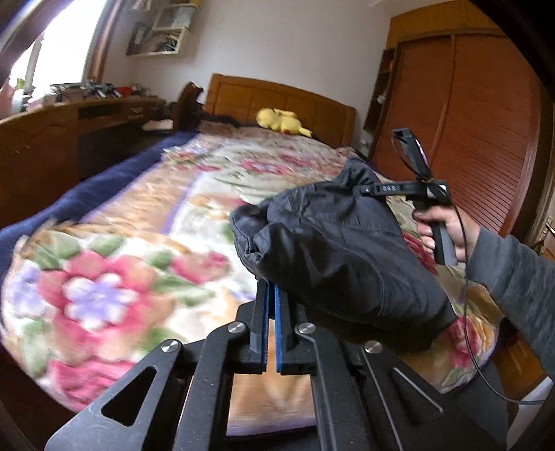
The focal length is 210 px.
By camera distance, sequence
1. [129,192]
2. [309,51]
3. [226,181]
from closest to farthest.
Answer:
1. [129,192]
2. [226,181]
3. [309,51]

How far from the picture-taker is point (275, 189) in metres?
0.606

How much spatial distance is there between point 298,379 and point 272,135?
1616mm

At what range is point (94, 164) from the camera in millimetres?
879

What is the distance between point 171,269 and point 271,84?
75.72 inches

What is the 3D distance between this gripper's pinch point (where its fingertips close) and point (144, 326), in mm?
136

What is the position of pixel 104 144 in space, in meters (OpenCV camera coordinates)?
(-1.037, -0.554, 0.934)

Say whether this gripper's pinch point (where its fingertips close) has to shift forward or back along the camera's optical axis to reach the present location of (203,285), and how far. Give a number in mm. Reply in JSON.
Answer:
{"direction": "forward", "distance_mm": 103}

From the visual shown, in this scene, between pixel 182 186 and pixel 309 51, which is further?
pixel 309 51

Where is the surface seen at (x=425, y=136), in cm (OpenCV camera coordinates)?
(104.1, -66.1, 105.5)

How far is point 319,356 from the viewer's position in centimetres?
6.5

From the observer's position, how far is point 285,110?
1684 millimetres

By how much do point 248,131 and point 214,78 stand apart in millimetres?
697

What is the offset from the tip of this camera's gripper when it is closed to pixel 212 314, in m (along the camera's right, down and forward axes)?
(-0.059, 0.046, 0.066)

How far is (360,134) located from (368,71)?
742mm

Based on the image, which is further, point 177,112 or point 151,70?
point 151,70

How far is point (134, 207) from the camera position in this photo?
1.139 feet

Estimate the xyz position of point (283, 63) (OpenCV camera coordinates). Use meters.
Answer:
(0.106, -1.569, 1.504)

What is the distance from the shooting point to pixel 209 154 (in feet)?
2.590

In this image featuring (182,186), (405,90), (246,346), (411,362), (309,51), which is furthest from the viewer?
(309,51)

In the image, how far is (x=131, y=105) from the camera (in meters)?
1.062

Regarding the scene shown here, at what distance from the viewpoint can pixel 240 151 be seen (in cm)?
96.6

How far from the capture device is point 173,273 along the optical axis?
23.5 cm

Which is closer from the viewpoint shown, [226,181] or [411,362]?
[411,362]

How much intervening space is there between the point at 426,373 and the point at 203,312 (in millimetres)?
274

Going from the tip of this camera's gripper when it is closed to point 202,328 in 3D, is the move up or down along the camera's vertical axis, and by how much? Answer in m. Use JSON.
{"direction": "down", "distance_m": 0.054}

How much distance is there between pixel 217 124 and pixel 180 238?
1417 mm
